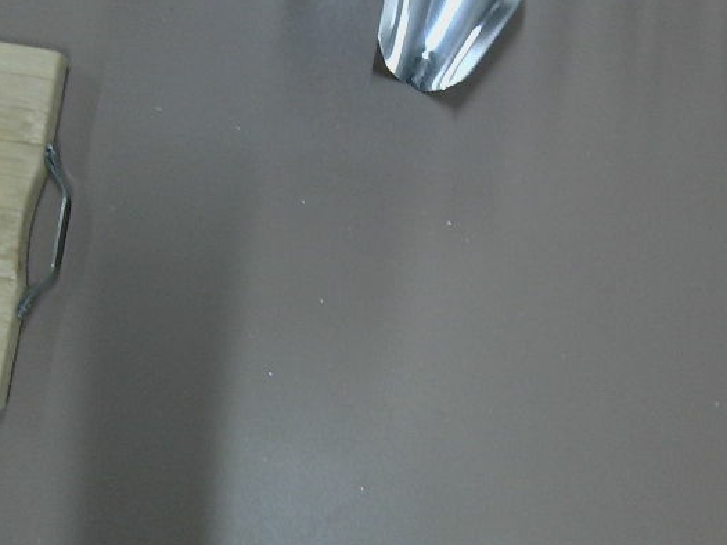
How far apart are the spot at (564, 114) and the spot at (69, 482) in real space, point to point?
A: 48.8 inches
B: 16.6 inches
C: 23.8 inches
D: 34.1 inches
B
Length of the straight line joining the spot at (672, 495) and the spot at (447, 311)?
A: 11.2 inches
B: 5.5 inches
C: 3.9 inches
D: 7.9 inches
D
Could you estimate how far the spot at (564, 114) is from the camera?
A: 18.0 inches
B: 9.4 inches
A
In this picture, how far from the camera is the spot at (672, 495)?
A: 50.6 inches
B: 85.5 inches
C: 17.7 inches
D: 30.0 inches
C
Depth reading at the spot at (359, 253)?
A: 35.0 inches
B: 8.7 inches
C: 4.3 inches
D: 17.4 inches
D
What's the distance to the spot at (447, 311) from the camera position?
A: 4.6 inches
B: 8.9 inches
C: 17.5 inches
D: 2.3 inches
C
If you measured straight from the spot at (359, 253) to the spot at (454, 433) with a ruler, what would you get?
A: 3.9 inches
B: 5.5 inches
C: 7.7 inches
B
